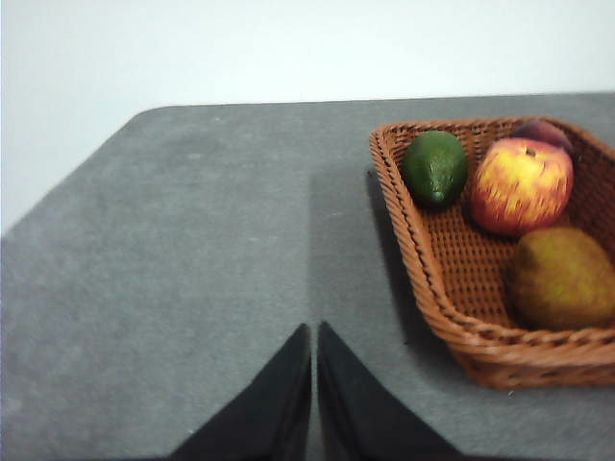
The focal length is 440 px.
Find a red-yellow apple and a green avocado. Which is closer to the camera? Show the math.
Red-yellow apple: at (521, 185), depth ≈ 30.7 cm
Green avocado: at (434, 168), depth ≈ 35.7 cm
Depths: 30.7 < 35.7
Answer: red-yellow apple
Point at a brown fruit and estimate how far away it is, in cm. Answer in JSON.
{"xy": [562, 279], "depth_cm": 24.0}
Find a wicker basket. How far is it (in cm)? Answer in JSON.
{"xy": [437, 289], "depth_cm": 22.4}
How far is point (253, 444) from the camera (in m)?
0.070
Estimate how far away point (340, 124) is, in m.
0.613
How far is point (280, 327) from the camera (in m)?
0.285
